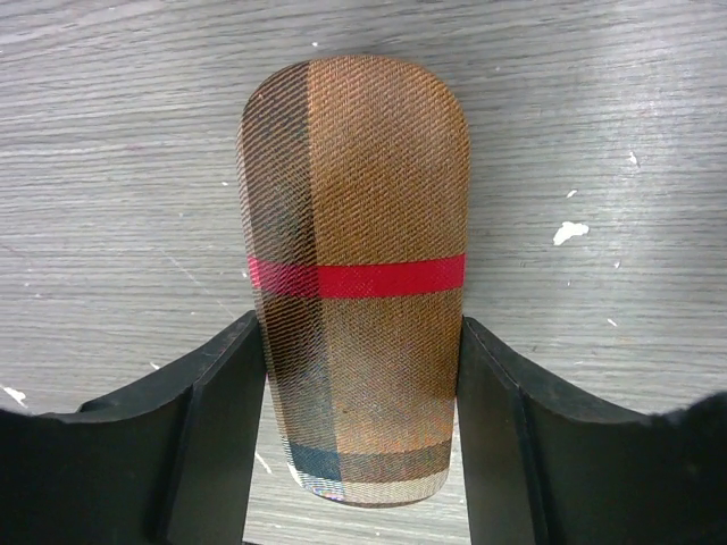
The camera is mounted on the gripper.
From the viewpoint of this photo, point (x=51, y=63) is 0.15 m away.
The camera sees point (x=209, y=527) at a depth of 0.09 m.
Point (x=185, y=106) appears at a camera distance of 0.15 m.
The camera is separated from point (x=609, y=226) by 0.14 m.
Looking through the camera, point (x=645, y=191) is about 0.13 m away.
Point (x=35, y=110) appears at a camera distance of 0.16 m.
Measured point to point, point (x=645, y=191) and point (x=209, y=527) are 0.15 m apart.
